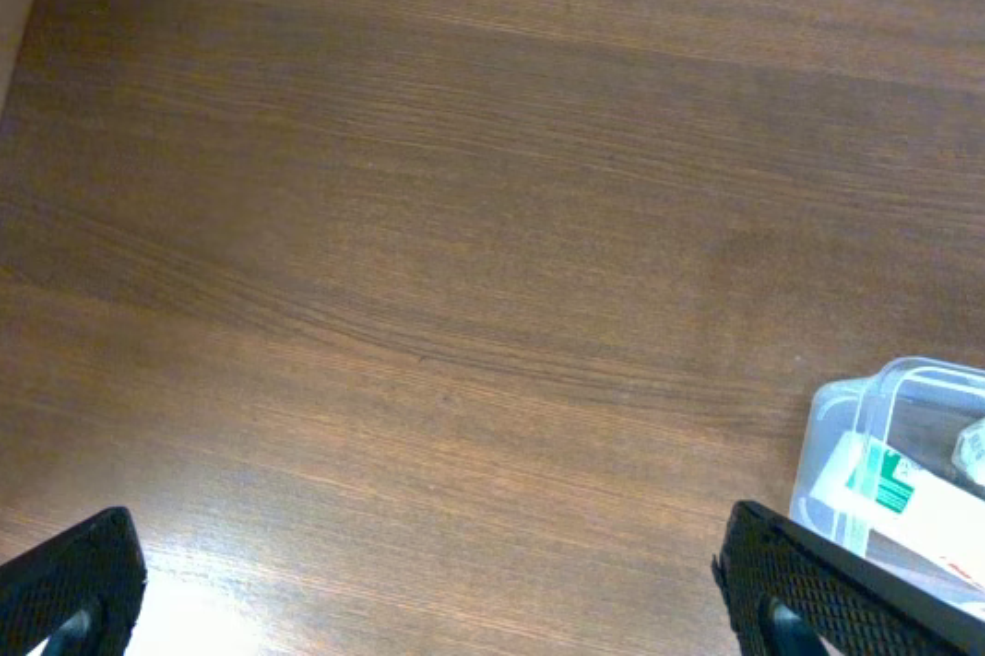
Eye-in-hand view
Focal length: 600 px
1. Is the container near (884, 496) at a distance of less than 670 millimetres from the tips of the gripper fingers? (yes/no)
Yes.
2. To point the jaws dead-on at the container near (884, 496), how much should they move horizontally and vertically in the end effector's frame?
282 millimetres to the right, 189 millimetres down.
